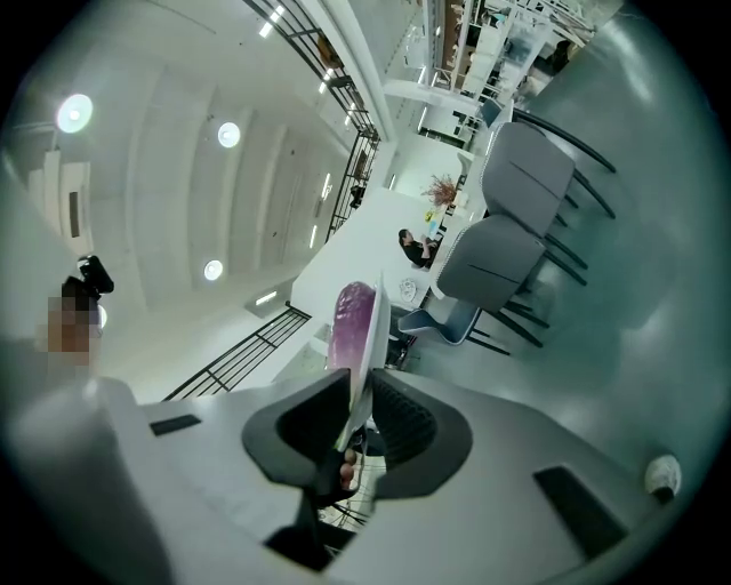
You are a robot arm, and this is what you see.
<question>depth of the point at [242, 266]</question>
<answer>About 5.93m.</answer>
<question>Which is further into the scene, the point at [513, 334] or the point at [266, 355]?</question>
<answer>That's the point at [266, 355].</answer>
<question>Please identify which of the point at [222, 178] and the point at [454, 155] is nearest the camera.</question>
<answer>Closer: the point at [222, 178]</answer>
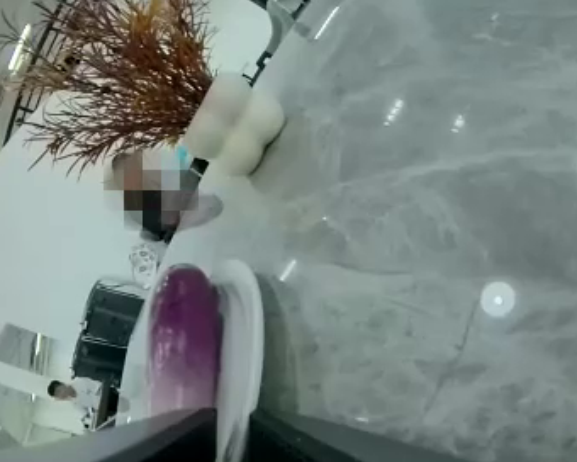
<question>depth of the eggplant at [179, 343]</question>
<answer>About 0.14m.</answer>
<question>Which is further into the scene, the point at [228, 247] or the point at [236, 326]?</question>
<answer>That's the point at [228, 247].</answer>
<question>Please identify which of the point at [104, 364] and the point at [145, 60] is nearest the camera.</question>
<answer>Closer: the point at [145, 60]</answer>
